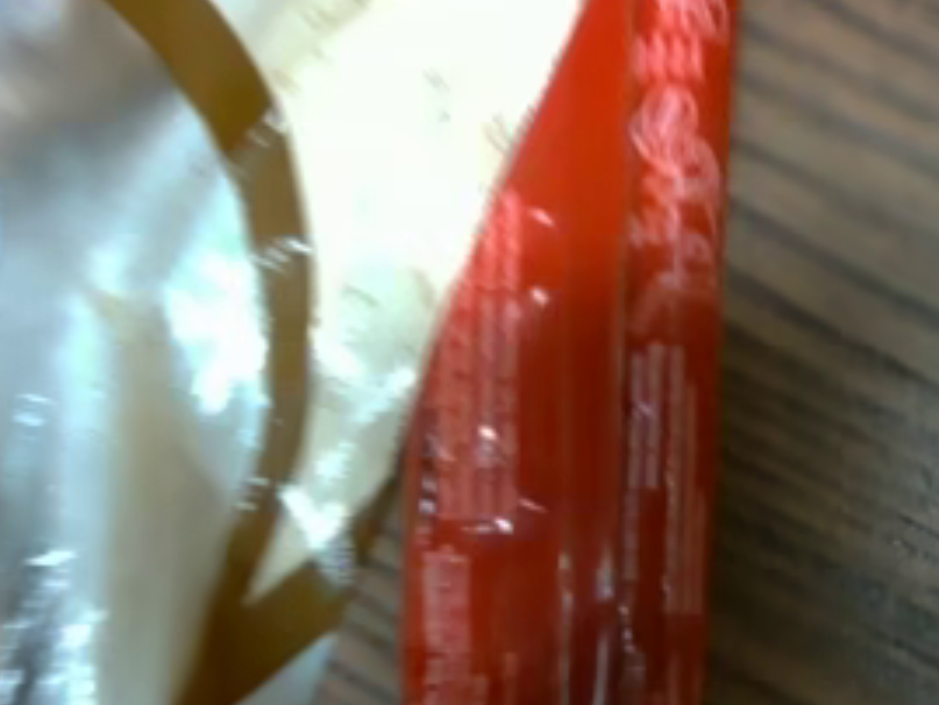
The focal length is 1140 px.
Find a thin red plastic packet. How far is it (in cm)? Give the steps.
Location: (567, 424)
Opposite edges: (414, 517), (707, 533)
Size in the image = √((707 - 414)² + (533 - 517)²) = 293 px
Physical size ≈ 2.7 cm
Depth = focal length · physical size / size in the image = 1140 · 2.7 / 293 = 10.5 cm
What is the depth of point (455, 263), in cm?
10.3
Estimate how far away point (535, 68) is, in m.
0.101
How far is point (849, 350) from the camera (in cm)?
10.8
